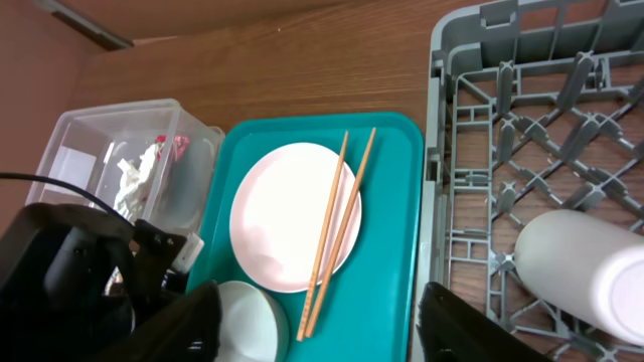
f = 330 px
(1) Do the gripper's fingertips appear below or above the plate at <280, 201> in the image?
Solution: below
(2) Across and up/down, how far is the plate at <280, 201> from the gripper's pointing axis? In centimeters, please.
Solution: left: 5.4 cm and down: 13.5 cm
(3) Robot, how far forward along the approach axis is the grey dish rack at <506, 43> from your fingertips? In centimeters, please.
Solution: ~27.3 cm
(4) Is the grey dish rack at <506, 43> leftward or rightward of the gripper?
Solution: right
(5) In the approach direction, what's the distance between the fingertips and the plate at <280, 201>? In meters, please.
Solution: ~0.309 m
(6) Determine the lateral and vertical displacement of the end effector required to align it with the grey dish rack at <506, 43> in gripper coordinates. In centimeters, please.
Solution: right: 18.1 cm and up: 6.1 cm
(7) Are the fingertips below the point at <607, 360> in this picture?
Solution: no
